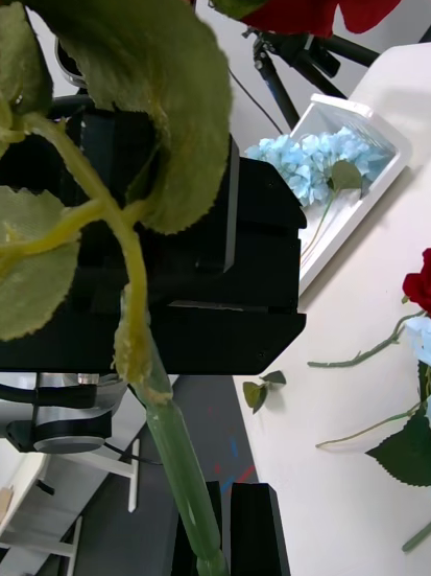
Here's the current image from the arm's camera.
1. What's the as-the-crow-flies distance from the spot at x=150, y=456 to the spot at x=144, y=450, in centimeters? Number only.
16.6
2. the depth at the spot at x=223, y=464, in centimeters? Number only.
208.3
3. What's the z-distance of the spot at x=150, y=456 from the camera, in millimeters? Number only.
2942
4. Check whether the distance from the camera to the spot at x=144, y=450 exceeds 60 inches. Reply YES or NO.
YES
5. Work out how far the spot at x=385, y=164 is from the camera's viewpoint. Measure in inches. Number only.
26.2
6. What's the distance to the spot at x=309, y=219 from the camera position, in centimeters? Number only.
83.8
